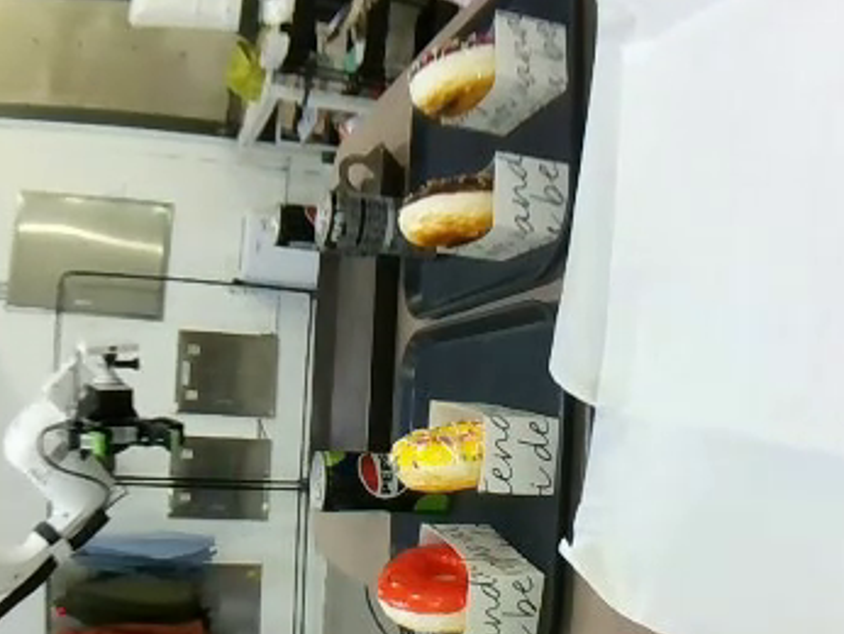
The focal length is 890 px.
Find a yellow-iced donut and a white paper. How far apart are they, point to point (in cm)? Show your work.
Yellow-iced donut: at (435, 459), depth ≈ 55.8 cm
White paper: at (825, 286), depth ≈ 32.9 cm
Gap across the image ≈ 17.2 cm
Depth gap = 55.8 - 32.9 = 22.9 cm
Total distance = √(gap across the image² + depth gap²) = √(17.2² + 22.9²) = 28.6 cm
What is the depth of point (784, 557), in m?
0.350
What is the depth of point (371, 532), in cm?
94.6
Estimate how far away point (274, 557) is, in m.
3.905
